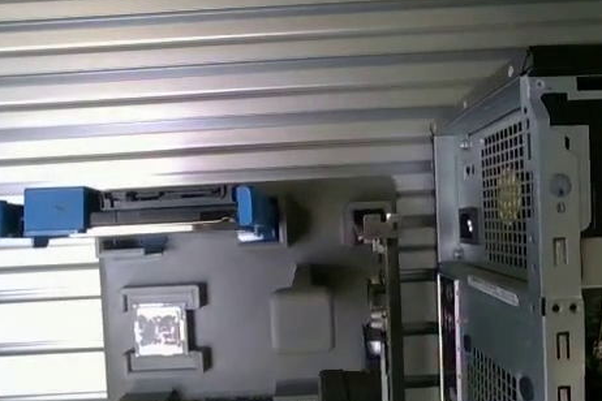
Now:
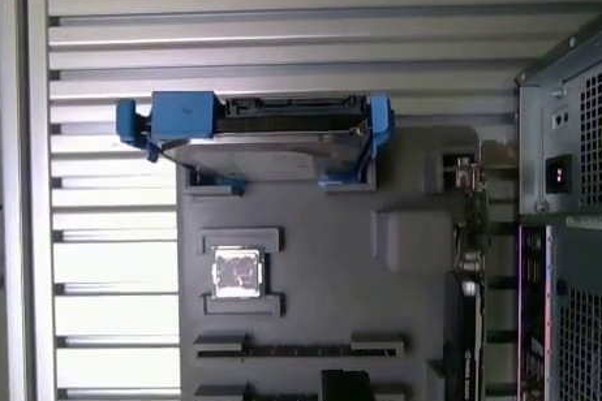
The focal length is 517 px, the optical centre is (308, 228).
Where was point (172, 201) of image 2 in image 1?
[95, 259]
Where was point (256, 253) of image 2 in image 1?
[177, 310]
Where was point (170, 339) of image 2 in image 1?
[98, 395]
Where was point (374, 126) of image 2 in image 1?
[240, 221]
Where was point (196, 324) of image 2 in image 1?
[121, 382]
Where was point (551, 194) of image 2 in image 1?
[464, 244]
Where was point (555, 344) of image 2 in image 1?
[465, 398]
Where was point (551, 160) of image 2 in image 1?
[463, 211]
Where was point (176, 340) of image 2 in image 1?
[105, 396]
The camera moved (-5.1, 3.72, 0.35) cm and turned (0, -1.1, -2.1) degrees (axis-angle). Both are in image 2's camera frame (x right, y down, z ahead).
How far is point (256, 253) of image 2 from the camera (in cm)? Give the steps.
In image 1: (177, 310)
Lens distortion: small
With the camera's turn undone = (177, 310) rotated by (0, 1.1, 2.1) degrees = (185, 305)
Shift in x = 185 − 256 = -71 px
Pixels from centre = 185 − 308 = -123 px
Depth = (focal length × move right − pixels from centre × move ahead) / shift = (517 × (-5.1) − (-123) × 0.35) / (-71) = (-2636.7 − (-43.05)) / (-71) = -2593.65 / (-71) = 36.5 cm
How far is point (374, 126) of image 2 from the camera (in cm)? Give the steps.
In image 1: (240, 221)
Lens distortion: small
With the camera's turn undone = (240, 221) rotated by (0, 1.1, 2.1) degrees = (250, 219)
Shift in x = 250 − 374 = -124 px
Pixels from centre = 250 − 308 = -58 px
Depth = (focal length × move right − pixels from centre × move ahead) / shift = (517 × (-5.1) − (-58) × 0.35) / (-124) = (-2636.7 − (-20.3)) / (-124) = -2616.4 / (-124) = 21.1 cm
